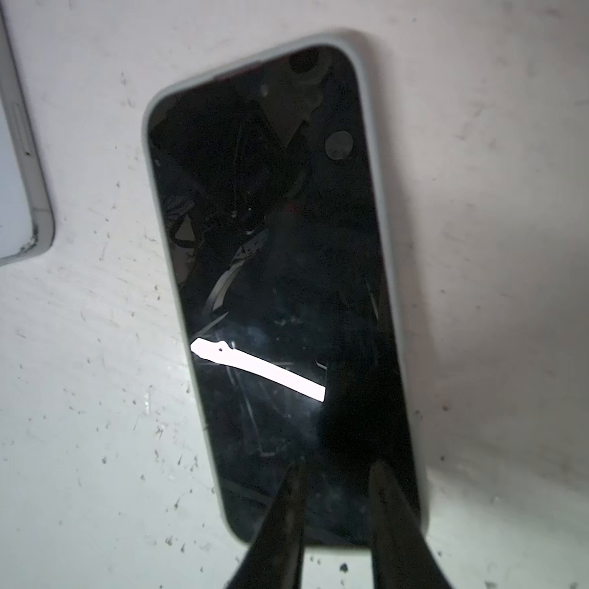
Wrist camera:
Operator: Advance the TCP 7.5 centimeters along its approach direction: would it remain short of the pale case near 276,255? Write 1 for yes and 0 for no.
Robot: 0
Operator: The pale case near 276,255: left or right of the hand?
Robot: Left.
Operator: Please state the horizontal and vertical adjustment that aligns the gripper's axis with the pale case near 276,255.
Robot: Left by 1.8 centimeters, then up by 5.0 centimeters.
